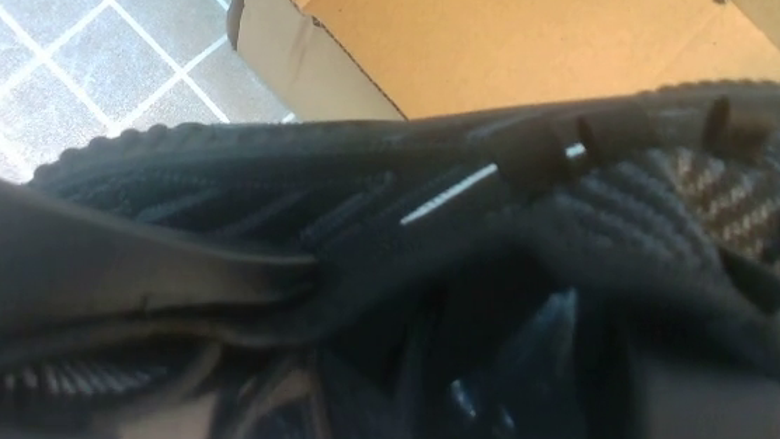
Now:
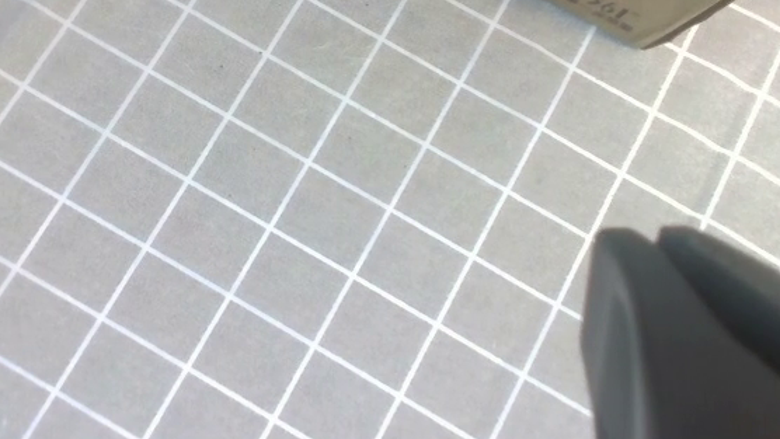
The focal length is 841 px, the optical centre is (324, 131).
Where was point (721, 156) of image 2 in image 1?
out of view
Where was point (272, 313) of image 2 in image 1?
out of view
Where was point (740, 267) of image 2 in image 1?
on the gripper
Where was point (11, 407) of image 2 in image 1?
out of view
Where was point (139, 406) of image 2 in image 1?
out of view
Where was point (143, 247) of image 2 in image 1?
out of view
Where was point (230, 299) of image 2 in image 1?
out of view
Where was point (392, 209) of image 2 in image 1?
out of view
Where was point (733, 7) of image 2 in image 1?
out of view
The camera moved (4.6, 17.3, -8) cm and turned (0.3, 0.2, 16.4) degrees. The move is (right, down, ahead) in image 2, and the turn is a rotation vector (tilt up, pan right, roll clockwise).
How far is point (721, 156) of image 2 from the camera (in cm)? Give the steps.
In image 1: out of view, so can't triangulate
Depth by eye ≈ 44.8 cm
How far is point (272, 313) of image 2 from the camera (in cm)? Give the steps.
In image 1: out of view, so can't triangulate
Depth by eye ≈ 41.4 cm
